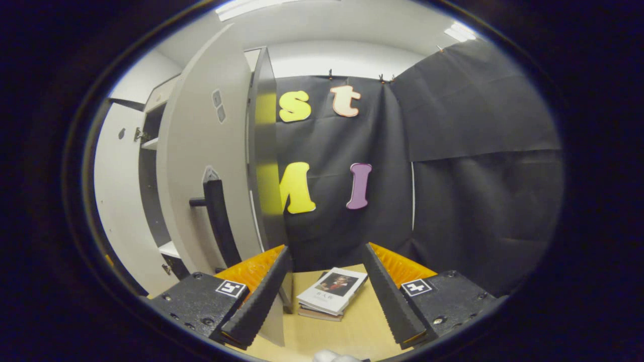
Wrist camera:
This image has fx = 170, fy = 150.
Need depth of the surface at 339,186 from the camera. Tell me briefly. Depth: 0.944 meters.
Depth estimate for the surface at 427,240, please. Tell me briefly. I'd say 0.809 meters.
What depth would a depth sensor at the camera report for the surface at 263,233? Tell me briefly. Depth: 0.353 meters.
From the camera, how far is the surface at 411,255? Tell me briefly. I'd say 0.949 meters.
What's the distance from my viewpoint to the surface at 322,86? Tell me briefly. The depth is 0.912 meters.
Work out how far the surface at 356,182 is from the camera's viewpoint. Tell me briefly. It's 0.947 meters away.
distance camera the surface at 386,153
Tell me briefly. About 0.939 meters from the camera.
